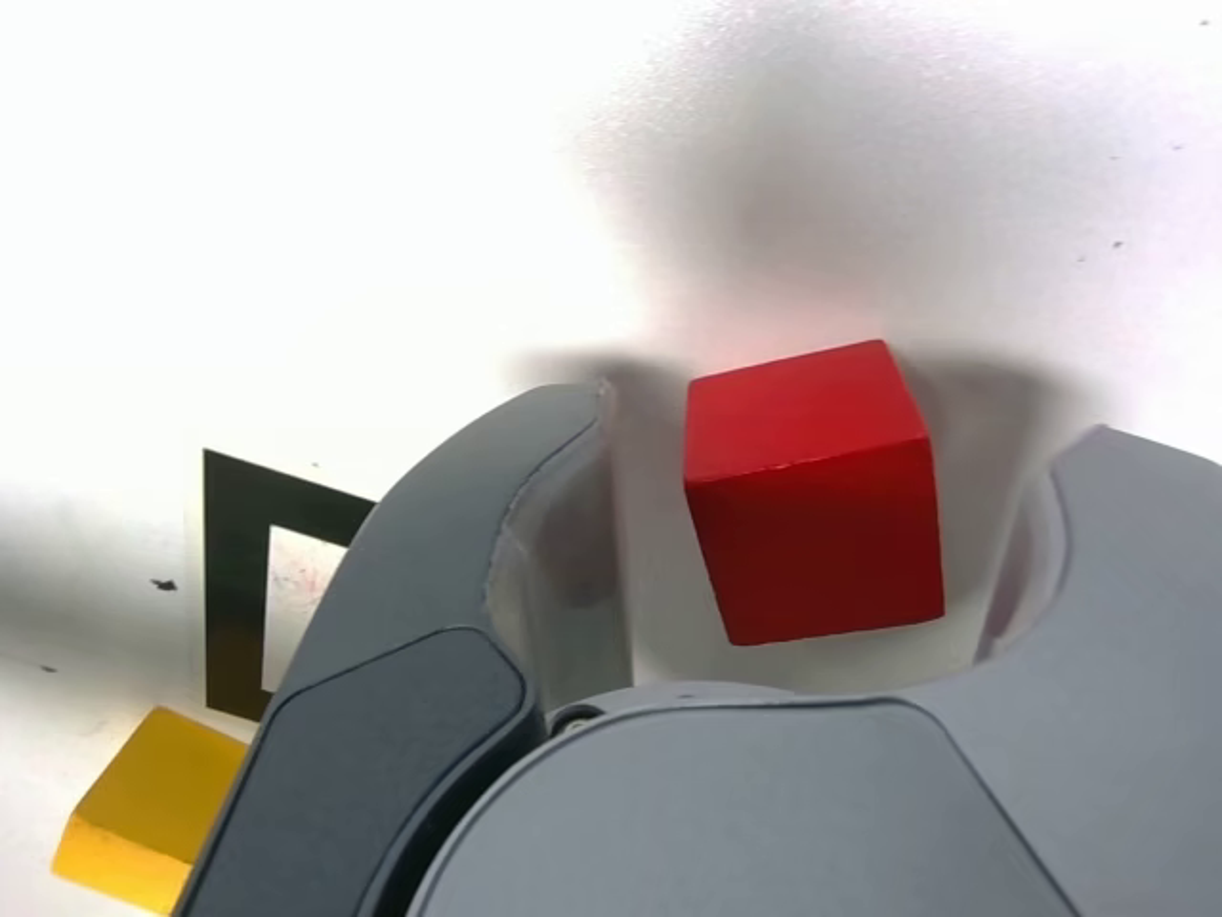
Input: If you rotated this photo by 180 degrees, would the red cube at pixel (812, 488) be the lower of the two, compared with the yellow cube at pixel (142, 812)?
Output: Yes
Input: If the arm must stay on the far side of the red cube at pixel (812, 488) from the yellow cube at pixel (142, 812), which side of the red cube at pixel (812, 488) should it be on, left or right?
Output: Right
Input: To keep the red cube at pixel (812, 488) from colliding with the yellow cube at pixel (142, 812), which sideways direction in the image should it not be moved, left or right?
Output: Left
